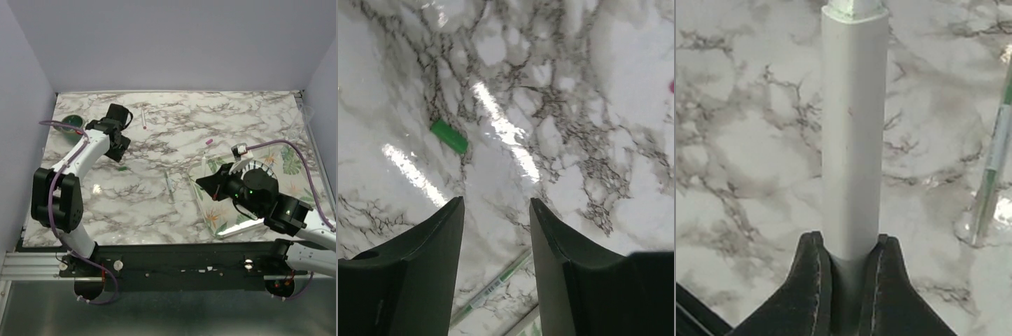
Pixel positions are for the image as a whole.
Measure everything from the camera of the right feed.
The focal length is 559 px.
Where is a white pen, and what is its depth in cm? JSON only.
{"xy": [852, 119], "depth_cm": 10.6}
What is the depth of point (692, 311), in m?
0.493
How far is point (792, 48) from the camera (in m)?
0.533
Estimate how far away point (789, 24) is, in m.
0.546
